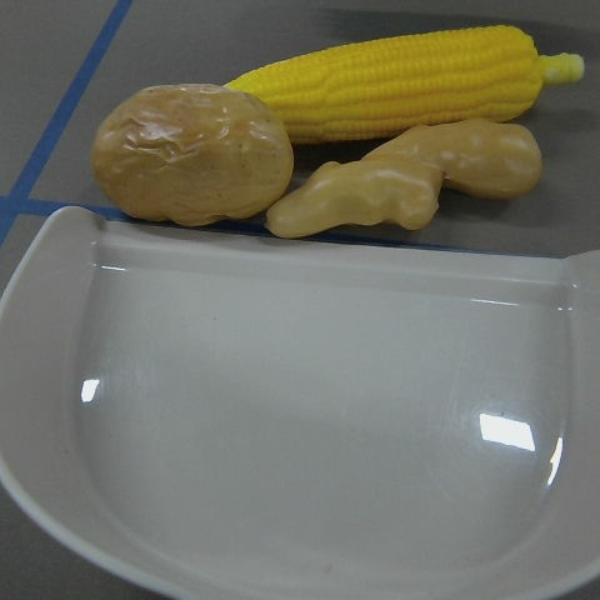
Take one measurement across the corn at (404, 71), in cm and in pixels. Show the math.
Physical size: about 4.3 cm
Edge pixels: (400, 37), (411, 125)
Size in pixels = sqrt((411 - 400)^2 + (125 - 37)^2) = 89 px
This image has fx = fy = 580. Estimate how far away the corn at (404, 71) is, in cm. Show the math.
Depth = focal length * physical size / size in pixels = 580 * 4.3 / 89 = 28.0 cm
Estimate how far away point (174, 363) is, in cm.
23.7
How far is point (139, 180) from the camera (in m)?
0.24
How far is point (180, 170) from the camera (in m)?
0.24
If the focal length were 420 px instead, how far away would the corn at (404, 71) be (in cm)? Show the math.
Depth = focal length * physical size / size in pixels = 420 * 4.3 / 89 = 20.3 cm
